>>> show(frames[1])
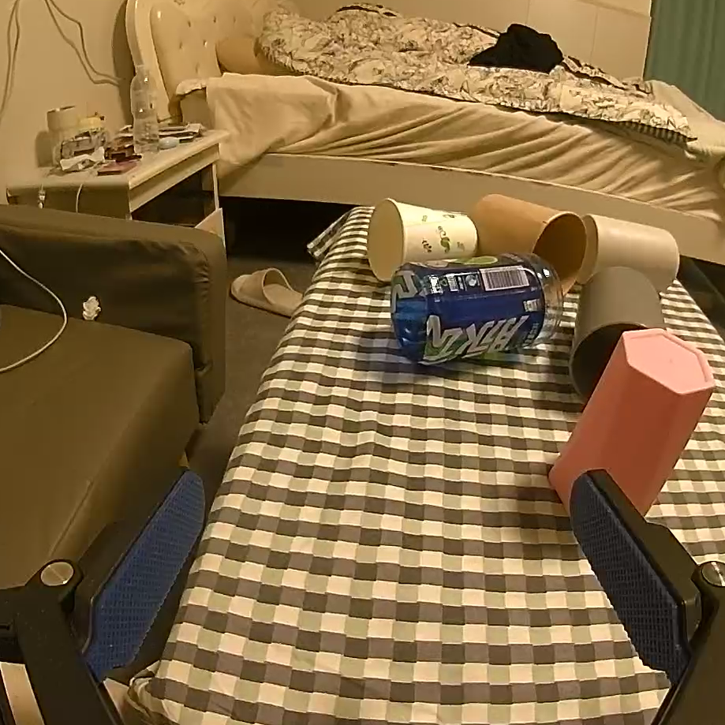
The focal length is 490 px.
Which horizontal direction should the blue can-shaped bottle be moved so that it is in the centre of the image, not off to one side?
left
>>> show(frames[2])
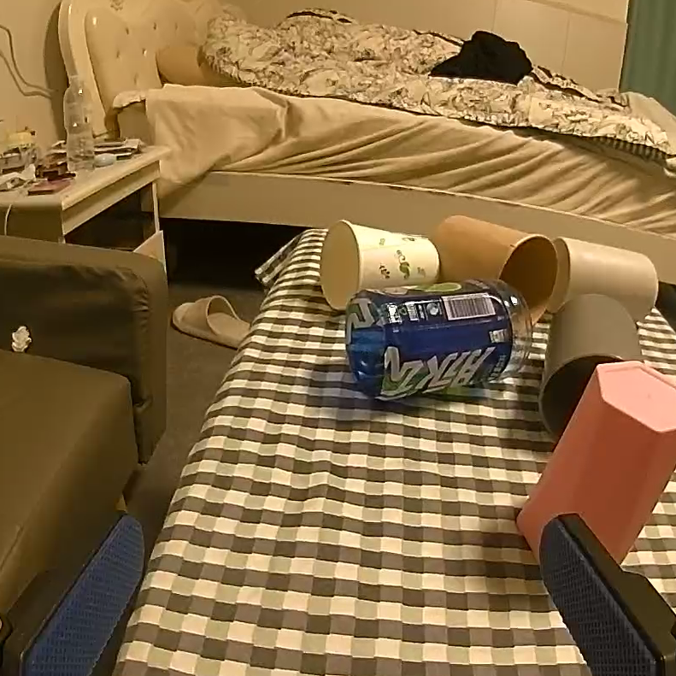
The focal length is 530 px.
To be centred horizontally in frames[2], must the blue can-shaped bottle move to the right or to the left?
left
